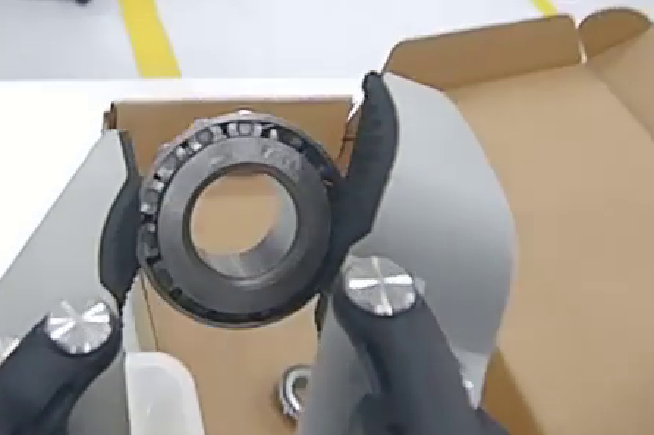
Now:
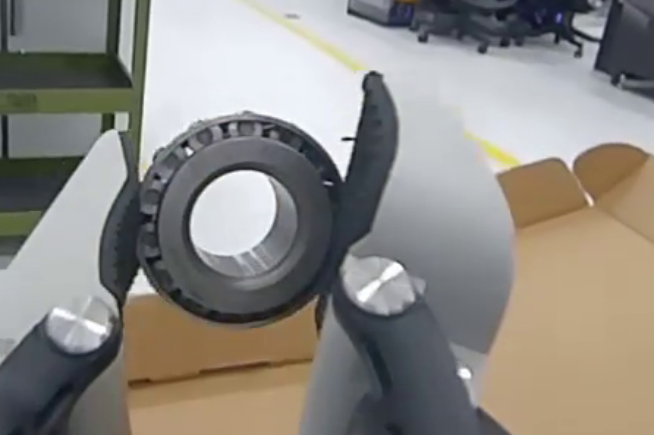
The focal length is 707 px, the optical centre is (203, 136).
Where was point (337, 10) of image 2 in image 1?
out of view
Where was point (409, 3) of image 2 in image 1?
out of view
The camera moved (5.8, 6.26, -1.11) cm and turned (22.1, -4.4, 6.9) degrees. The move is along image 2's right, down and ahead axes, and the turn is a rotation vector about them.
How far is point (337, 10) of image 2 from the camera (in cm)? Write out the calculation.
In image 1: out of view, so can't triangulate
Depth ≈ 496.2 cm
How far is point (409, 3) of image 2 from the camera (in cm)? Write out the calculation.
In image 1: out of view, so can't triangulate
Depth ≈ 487.6 cm
